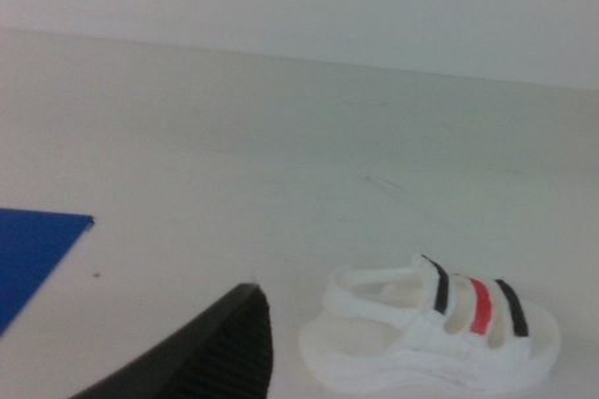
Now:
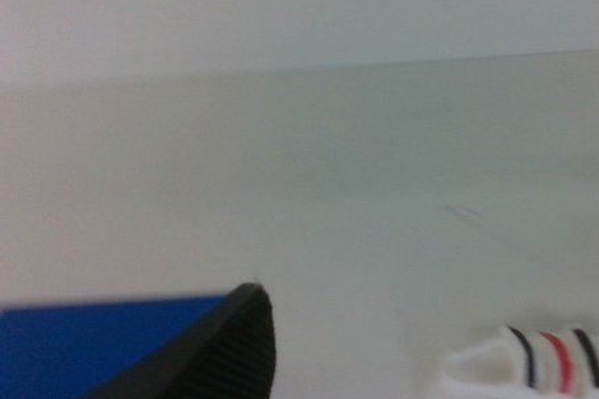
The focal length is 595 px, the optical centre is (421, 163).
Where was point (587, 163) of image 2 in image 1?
[526, 160]
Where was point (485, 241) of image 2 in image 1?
[408, 202]
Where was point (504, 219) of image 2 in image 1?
[433, 188]
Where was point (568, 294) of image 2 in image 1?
[492, 258]
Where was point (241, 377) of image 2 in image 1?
on the gripper
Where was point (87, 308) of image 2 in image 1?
out of view
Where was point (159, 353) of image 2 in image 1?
on the gripper
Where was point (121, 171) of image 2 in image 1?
out of view
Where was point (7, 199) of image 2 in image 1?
out of view
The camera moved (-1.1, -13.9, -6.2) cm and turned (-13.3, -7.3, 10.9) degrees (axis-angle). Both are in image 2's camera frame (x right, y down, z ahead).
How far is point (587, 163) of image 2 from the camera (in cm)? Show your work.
In image 1: (526, 160)
Lens distortion: small
With the camera's turn undone = (526, 160) rotated by (13.3, 7.3, -10.9) degrees = (595, -12)
Shift in y = -12 - 163 = -175 px
Pixels from centre = -12 - 163 = -175 px
Depth = (focal length × move down - pixels from centre × move ahead) / shift = (595 × (-13.9) - (-175) × (-6.2)) / (-175) = (-8270.5 - 1085) / (-175) = -9355.5 / (-175) = 53.5 cm
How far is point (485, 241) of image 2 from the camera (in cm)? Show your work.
In image 1: (408, 202)
Lens distortion: small
With the camera's turn undone = (408, 202) rotated by (13.3, 7.3, -10.9) degrees = (479, 58)
Shift in y = 58 - 241 = -183 px
Pixels from centre = 58 - 163 = -105 px
Depth = (focal length × move down - pixels from centre × move ahead) / shift = (595 × (-13.9) - (-105) × (-6.2)) / (-183) = (-8270.5 - 651) / (-183) = -8921.5 / (-183) = 48.8 cm
